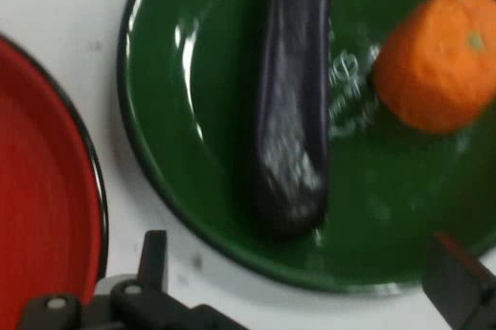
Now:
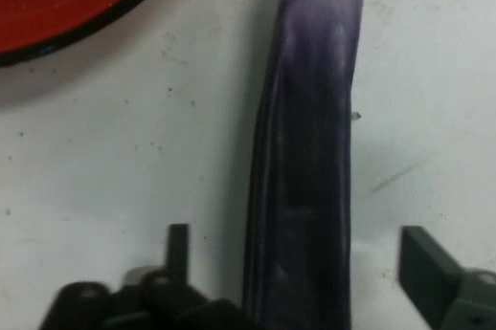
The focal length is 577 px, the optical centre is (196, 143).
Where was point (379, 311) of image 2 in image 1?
out of view
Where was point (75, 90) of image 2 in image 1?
out of view
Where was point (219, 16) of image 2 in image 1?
out of view
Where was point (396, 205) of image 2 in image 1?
out of view
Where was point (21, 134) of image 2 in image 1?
out of view
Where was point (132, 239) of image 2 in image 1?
out of view
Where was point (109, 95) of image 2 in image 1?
out of view
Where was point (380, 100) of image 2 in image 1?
out of view
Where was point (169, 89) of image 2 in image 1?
out of view
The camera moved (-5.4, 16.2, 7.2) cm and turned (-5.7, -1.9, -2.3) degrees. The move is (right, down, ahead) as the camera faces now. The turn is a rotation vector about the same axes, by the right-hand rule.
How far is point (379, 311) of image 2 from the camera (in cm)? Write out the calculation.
In image 1: out of view, so can't triangulate
Estimated depth ≈ 22.1 cm
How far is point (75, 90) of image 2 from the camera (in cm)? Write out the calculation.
In image 1: out of view, so can't triangulate
Estimated depth ≈ 23.8 cm
